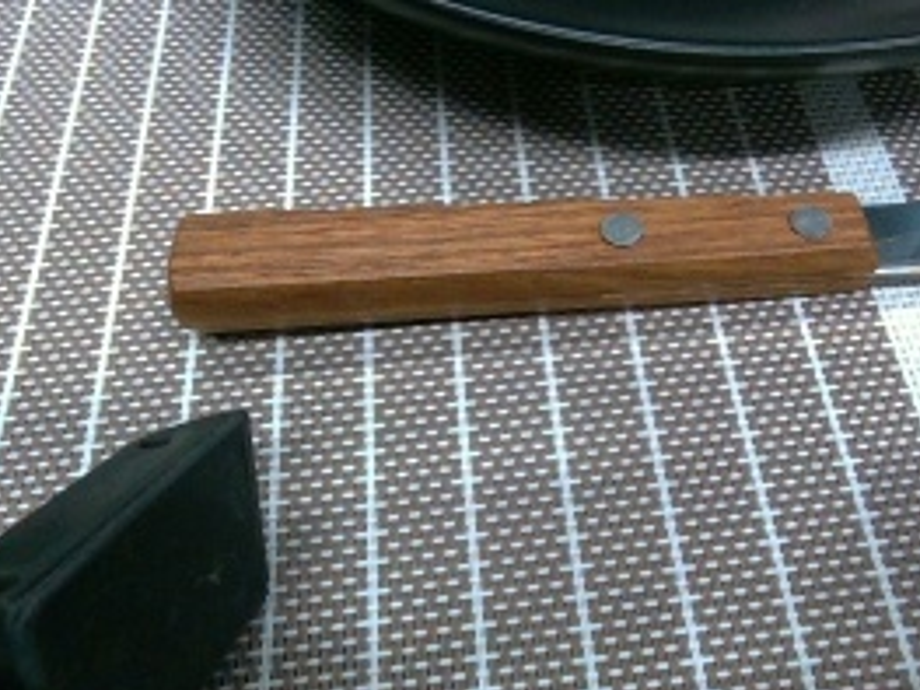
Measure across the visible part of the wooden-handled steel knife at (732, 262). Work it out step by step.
Actual size ≈ 1.4 cm
Opposite edges: (731, 199), (734, 300)
Apparent size = √((734 − 731)² + (300 − 199)²) = 101 px
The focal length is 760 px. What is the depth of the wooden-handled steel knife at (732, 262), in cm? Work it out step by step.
Depth = focal length × actual size ÷ apparent size = 760 × 1.4 ÷ 101 = 10.5 cm
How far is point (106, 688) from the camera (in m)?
0.061
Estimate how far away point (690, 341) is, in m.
0.111
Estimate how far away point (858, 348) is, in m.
0.111
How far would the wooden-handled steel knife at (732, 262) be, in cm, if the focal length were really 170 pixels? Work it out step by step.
Depth = focal length × actual size ÷ apparent size = 170 × 1.4 ÷ 101 = 2.4 cm
